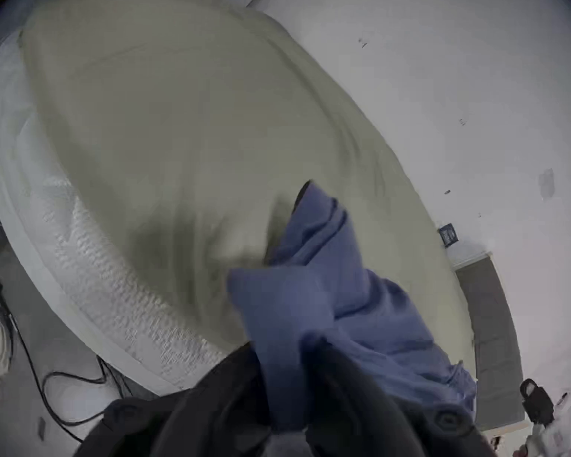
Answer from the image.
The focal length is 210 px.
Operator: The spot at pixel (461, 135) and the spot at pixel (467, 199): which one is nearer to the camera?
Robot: The spot at pixel (461, 135) is in front.
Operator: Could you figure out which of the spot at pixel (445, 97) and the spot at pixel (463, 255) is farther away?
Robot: The spot at pixel (463, 255), I'd say.
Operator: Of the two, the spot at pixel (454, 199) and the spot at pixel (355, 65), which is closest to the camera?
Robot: Pretty sure it's the spot at pixel (355, 65).
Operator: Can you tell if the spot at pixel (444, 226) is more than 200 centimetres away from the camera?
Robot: Nope.
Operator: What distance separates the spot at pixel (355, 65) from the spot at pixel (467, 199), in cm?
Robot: Estimated: 102.0 centimetres.
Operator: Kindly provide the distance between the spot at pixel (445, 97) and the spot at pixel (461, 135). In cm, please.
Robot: Just about 23.2 centimetres.
